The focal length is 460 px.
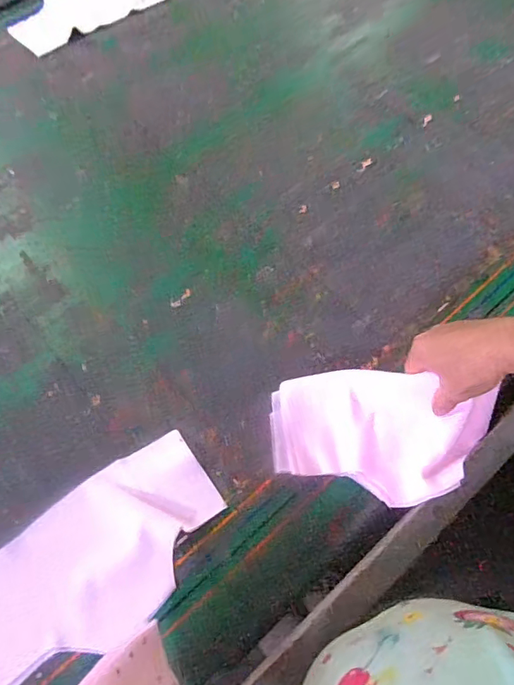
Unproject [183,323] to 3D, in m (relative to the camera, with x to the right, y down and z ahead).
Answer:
(-0.104, -0.025, 0.650)

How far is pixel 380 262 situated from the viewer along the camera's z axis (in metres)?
0.69

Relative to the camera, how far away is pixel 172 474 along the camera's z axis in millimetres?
534

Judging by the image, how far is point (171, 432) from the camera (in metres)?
0.56

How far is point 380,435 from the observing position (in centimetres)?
53.9

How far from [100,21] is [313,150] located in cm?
57.3

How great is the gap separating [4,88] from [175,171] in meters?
0.43

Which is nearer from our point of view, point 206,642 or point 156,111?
point 206,642

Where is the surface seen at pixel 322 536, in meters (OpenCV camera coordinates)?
(0.075, 0.223, 0.519)

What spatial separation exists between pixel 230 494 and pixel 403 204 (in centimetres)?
51.6

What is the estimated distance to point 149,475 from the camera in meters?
0.53

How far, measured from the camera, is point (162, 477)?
53.2 cm

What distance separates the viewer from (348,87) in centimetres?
92.7

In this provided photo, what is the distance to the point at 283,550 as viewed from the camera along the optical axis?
507mm

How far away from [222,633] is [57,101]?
94.8cm

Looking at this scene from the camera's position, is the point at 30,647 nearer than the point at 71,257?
Yes

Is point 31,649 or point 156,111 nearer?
point 31,649

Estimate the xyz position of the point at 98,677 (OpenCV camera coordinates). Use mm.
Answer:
(-110, 232, 299)

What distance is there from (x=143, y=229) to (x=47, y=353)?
0.821 feet

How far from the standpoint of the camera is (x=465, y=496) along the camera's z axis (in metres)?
0.56

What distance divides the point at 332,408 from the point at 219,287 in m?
0.25

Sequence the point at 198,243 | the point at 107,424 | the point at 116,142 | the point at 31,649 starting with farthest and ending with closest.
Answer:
the point at 116,142, the point at 198,243, the point at 107,424, the point at 31,649

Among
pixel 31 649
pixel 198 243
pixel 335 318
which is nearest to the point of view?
pixel 31 649
